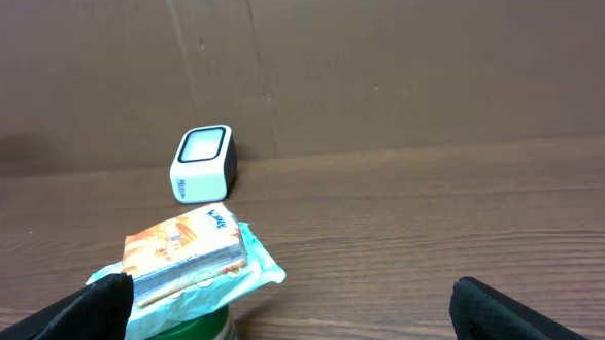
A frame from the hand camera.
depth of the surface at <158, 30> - 574 millimeters
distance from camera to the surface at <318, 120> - 600 millimeters
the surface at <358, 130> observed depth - 597 millimeters
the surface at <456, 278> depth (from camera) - 320 millimeters
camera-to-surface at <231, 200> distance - 522 millimeters
